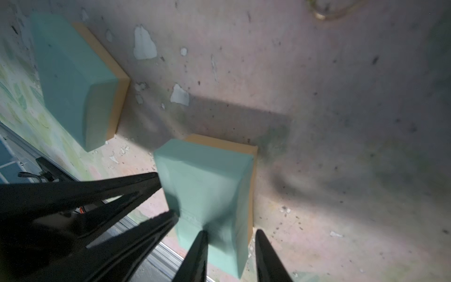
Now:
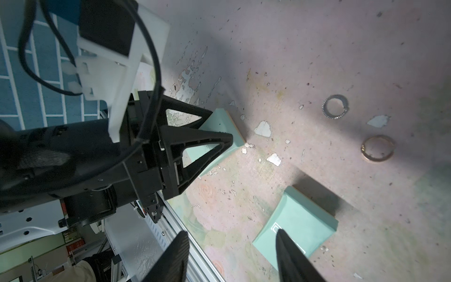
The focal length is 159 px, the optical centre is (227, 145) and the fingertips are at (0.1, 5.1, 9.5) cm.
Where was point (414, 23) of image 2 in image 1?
out of view
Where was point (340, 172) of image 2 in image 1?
[280, 74]
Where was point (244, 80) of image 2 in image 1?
out of view
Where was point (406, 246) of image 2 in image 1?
[407, 177]
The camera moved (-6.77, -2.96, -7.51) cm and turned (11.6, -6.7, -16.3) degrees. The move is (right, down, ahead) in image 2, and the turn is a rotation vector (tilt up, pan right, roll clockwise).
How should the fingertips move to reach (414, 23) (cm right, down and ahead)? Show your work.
Match in image 1: out of view, so can't triangulate
Estimated depth ≈ 11.1 cm
Right of the camera ≈ 13.0 cm
Down from the camera ≈ -8.0 cm
Offset = (right, down, depth) - fingertips = (13.0, -8.0, 11.1) - (0.1, 5.1, 9.5) = (12.9, -13.1, 1.6) cm
If I closed now, would that point be between the fingertips? no
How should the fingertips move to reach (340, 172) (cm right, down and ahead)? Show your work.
Match in image 1: (280, 74)
Lens distortion: small, but non-square pixels can throw off triangulation
Estimated depth ≈ 14.9 cm
Right of the camera ≈ 10.6 cm
Down from the camera ≈ 2.3 cm
Offset = (right, down, depth) - fingertips = (10.6, 2.3, 14.9) - (0.1, 5.1, 9.5) = (10.5, -2.8, 5.4) cm
If I closed now, would that point be between the fingertips? no
